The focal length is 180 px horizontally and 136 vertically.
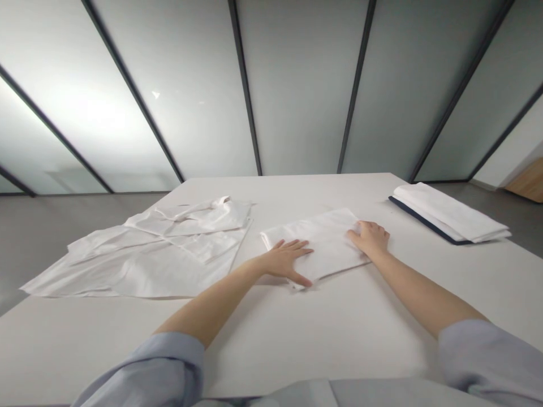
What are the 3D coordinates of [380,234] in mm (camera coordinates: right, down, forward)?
(300, 114, 452)

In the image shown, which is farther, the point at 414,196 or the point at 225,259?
the point at 414,196

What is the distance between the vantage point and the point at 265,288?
0.389 meters

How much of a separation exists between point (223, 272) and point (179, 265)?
11.8cm

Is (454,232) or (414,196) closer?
(454,232)

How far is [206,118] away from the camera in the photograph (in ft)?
6.241

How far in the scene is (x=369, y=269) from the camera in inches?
15.69

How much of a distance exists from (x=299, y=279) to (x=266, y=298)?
0.274 feet

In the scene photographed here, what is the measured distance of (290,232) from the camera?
0.526 meters

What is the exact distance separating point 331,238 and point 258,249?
21.0 cm

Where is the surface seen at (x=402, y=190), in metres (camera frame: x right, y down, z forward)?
(0.486, -0.064, 0.603)

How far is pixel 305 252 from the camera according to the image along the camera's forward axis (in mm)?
452

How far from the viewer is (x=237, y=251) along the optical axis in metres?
0.502

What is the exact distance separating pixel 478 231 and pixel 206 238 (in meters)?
0.796

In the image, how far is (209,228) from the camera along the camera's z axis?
589mm

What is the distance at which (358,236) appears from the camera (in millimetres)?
456

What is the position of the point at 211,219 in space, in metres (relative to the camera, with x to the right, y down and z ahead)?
(-0.195, 0.073, 0.606)

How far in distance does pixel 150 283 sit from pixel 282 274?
1.001 feet

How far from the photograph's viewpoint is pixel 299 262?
43.1cm

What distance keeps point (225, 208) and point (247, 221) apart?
0.102m
